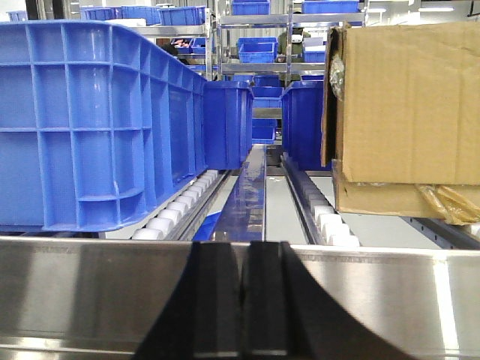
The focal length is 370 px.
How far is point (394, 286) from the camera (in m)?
0.231
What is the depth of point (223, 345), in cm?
7.0
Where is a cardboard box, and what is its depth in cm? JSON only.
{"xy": [409, 113], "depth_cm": 36.6}
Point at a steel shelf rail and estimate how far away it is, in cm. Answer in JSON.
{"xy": [97, 289], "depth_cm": 21.9}
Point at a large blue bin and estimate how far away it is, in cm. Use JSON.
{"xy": [97, 119], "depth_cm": 28.5}
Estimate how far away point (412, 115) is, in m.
0.366
